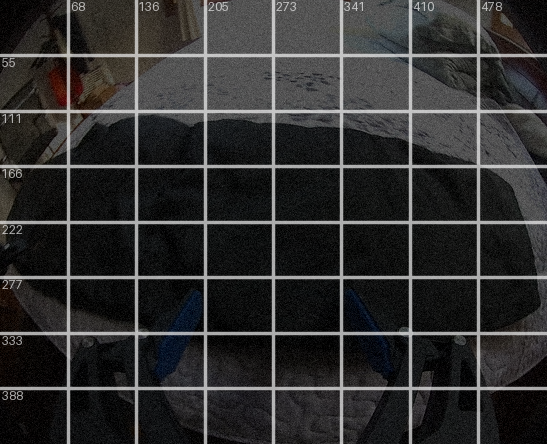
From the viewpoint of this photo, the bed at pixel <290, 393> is 109 mm away.
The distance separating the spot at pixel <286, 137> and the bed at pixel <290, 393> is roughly 210 mm.
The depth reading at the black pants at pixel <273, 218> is 144 mm.
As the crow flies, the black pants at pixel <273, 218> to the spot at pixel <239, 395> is 129 mm.
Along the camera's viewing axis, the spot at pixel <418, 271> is 121 mm out.
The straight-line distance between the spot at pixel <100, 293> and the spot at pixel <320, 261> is 168 mm.
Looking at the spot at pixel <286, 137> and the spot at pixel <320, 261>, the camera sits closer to the spot at pixel <320, 261>.
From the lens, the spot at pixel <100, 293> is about 116 mm away.
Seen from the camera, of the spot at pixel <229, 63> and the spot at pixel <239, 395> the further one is the spot at pixel <229, 63>.
